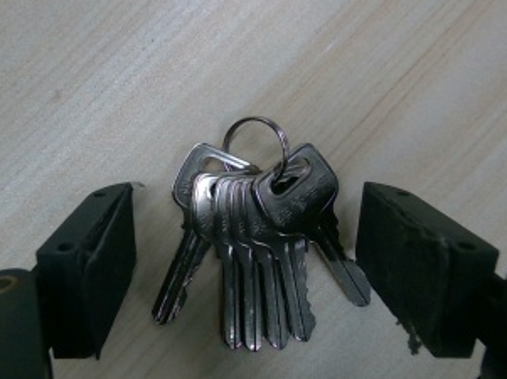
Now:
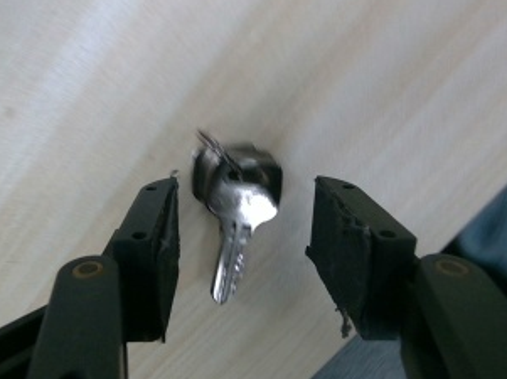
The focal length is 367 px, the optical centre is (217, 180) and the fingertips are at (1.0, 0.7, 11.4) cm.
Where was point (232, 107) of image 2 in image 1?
[302, 115]
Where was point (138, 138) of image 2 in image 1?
[195, 139]
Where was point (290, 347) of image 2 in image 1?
out of view
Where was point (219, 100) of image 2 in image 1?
[288, 106]
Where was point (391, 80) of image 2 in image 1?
[472, 104]
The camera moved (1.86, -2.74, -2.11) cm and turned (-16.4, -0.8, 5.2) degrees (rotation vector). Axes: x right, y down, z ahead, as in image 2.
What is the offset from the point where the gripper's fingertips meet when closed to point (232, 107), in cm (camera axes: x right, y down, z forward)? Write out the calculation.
Same point in image 1: (302, 115)
Lens distortion: small
Without the rotation = (302, 115) rotated by (16.4, 0.8, -5.2) degrees = (304, -12)
Disparity in y = -12 − 107 = -119 px
Pixels from centre = -12 − 180 = -192 px
Depth = (focal length × move down − pixels from centre × move ahead) ÷ disparity = (367 × (-2.74) − (-192) × (-2.11)) ÷ (-119) = (-1005.58 − 405.12) ÷ (-119) = -1410.7 ÷ (-119) = 11.9 cm
Right of the camera = (x − centre x) × depth ÷ focal length = (232 − 217) × 11.9 ÷ 367 = 0.5 cm
Down from the camera = (y − centre y) × depth ÷ focal length = (107 − 180) × 11.9 ÷ 367 = -2.4 cm
Offset = (right, down, depth) − fingertips = (0.5, -2.4, 11.9) − (1.0, 0.7, 11.4) = (-0.5, -3.1, 0.5) cm
Between the fingers? no
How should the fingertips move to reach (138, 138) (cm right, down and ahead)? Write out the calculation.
Same point in image 1: (195, 139)
Lens distortion: small
Without the rotation = (195, 139) rotated by (16.4, 0.8, -5.2) degrees = (190, 28)
Disparity in y = 28 − 138 = -110 px
Pixels from centre = 28 − 180 = -152 px
Depth = (focal length × move down − pixels from centre × move ahead) ÷ disparity = (367 × (-2.74) − (-152) × (-2.11)) ÷ (-110) = (-1005.58 − 320.72) ÷ (-110) = -1326.3 ÷ (-110) = 12.1 cm
Right of the camera = (x − centre x) × depth ÷ focal length = (138 − 217) × 12.1 ÷ 367 = -2.6 cm
Down from the camera = (y − centre y) × depth ÷ focal length = (138 − 180) × 12.1 ÷ 367 = -1.4 cm
Offset = (right, down, depth) − fingertips = (-2.6, -1.4, 12.1) − (1.0, 0.7, 11.4) = (-3.6, -2.1, 0.7) cm
Between the fingers? maybe
